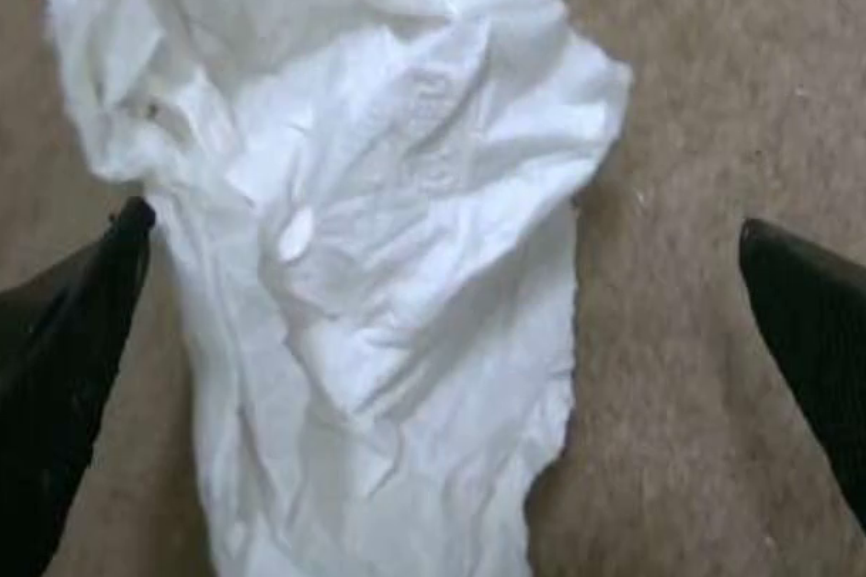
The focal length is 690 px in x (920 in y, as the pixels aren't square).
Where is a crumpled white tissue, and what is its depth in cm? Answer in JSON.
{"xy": [350, 283], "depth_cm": 11.6}
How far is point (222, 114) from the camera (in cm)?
12.3
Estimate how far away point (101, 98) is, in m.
0.118
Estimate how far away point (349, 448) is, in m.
0.113
